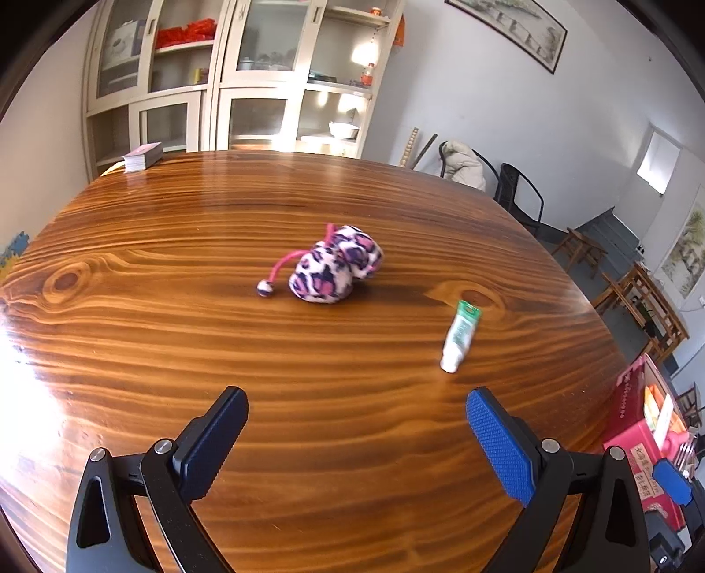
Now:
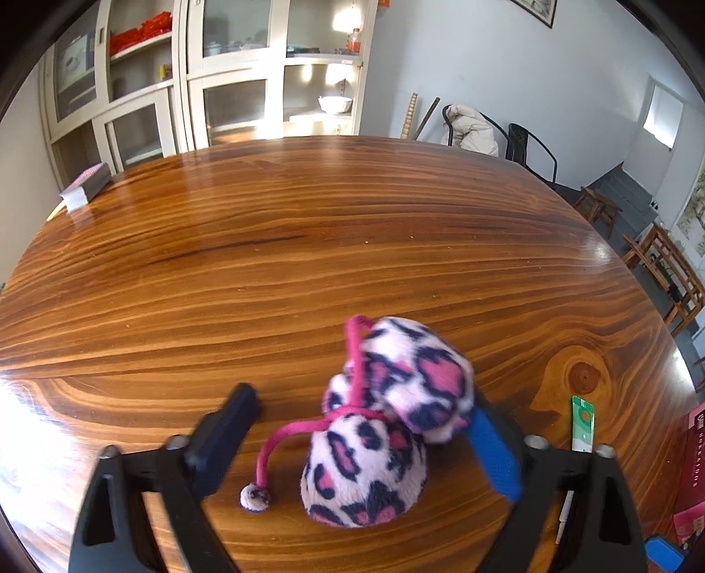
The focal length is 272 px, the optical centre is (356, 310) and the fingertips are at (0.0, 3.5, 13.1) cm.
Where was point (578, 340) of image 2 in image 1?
[477, 280]
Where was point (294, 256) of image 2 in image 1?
[299, 213]
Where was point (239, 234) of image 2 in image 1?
[260, 200]
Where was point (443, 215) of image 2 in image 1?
[398, 209]
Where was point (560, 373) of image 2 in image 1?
[454, 289]
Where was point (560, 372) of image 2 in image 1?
[453, 288]
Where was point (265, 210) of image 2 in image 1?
[279, 191]
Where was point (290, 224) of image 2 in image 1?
[296, 200]
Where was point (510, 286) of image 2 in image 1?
[428, 246]
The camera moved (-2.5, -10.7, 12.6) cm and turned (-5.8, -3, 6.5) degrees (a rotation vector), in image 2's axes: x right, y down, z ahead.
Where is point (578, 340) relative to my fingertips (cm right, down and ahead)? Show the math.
Match in image 1: (477, 280)
Lens distortion: too large to triangulate
Depth by eye ~ 16.6 cm
Right of the camera ~ 18.1 cm
Down from the camera ~ 2.4 cm
Offset = (right, down, depth) - fingertips = (18.1, 2.4, 16.6) - (0.0, 3.5, 13.1) = (18.1, -1.1, 3.5) cm
Is that point where the fingertips would close? no
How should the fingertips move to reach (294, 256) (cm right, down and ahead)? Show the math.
Match in image 1: (299, 213)
Lens distortion: too large to triangulate
Depth by eye ~ 18.2 cm
Right of the camera ~ -4.3 cm
Down from the camera ~ -3.7 cm
Offset = (right, down, depth) - fingertips = (-4.3, -3.7, 18.2) - (0.0, 3.5, 13.1) = (-4.3, -7.2, 5.1) cm
Is that point where the fingertips would close? no
